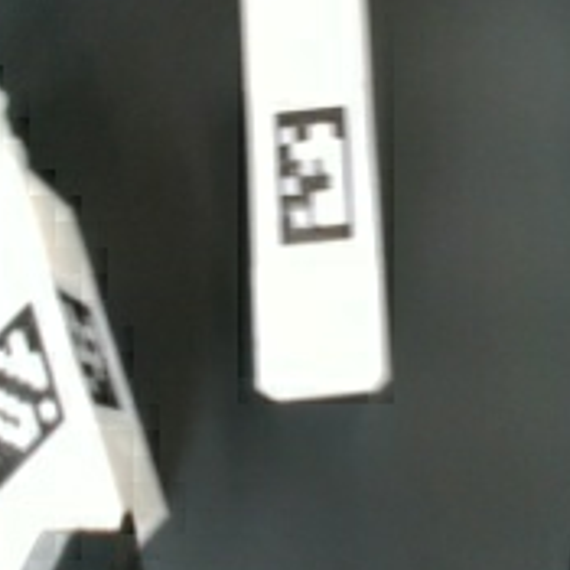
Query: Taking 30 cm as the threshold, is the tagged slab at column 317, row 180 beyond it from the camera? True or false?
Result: False.
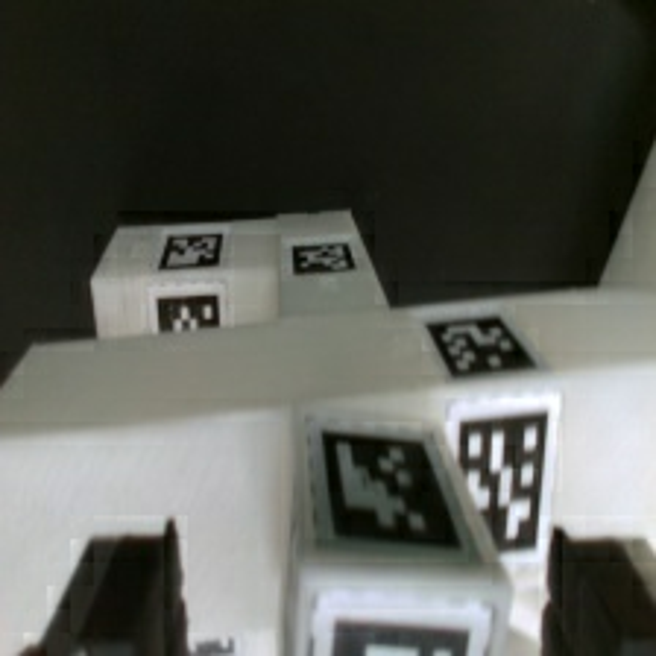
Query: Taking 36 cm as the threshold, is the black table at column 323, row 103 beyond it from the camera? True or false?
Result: False.
